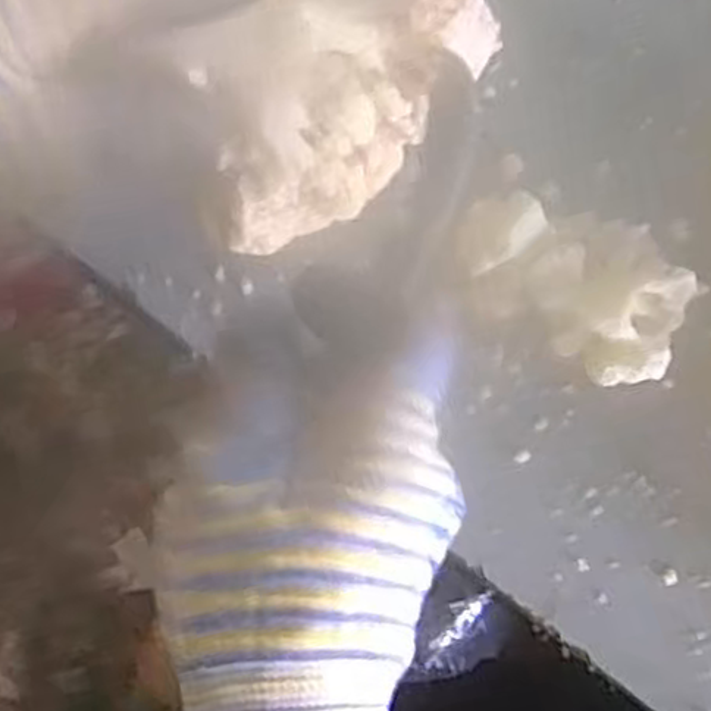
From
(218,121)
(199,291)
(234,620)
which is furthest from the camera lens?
(199,291)

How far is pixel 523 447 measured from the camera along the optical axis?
1.125ft

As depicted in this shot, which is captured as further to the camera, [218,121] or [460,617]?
[460,617]

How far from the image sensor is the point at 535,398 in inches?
13.67

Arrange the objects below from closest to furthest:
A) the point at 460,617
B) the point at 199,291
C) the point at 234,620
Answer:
1. the point at 234,620
2. the point at 199,291
3. the point at 460,617

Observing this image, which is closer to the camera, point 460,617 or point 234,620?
point 234,620

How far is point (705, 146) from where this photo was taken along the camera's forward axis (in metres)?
0.372

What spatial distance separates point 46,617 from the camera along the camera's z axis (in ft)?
1.848

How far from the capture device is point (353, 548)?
8.74 inches

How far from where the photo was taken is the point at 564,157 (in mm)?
367

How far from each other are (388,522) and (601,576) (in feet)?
0.444

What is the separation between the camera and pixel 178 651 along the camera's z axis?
0.225 meters

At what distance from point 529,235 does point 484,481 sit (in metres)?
0.079

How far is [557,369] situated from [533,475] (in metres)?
0.036

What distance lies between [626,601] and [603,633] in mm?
13

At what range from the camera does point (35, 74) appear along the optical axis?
26.9cm

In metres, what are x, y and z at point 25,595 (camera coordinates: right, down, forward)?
(-0.184, 0.134, 0.564)

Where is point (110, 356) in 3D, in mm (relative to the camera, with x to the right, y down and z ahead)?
(-150, 1, 623)

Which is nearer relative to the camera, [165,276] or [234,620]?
[234,620]

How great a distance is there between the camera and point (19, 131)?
0.896 ft

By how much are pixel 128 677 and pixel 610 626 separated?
32.4 centimetres

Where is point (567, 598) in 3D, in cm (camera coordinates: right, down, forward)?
(6.6, 7.7, 33.5)

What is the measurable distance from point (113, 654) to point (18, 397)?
0.523 feet
